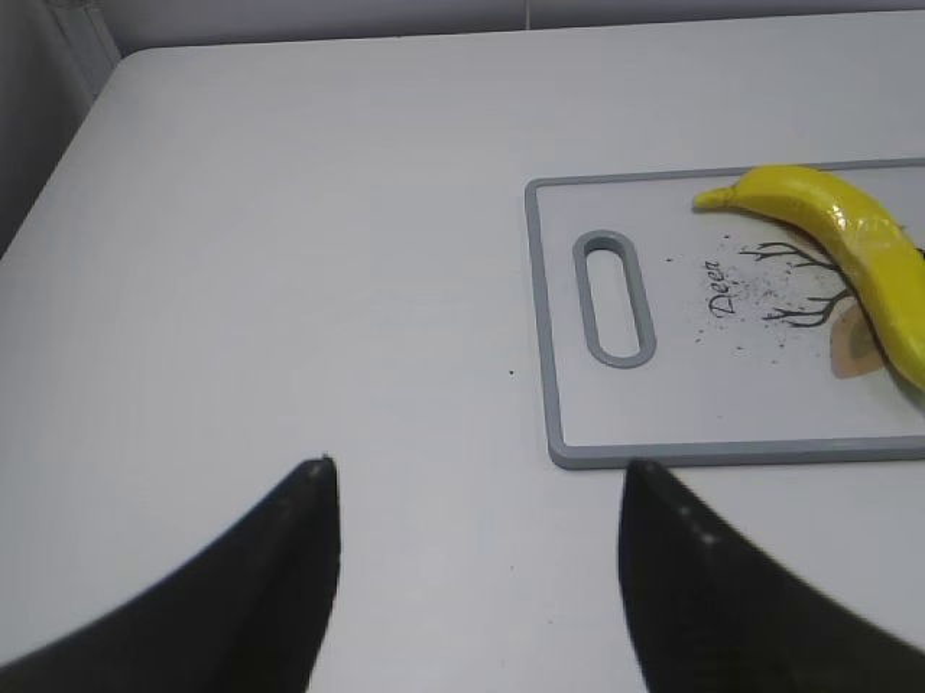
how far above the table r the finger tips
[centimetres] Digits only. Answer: 22.5
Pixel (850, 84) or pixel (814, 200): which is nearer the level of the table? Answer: pixel (850, 84)
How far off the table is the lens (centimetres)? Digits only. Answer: 33.8
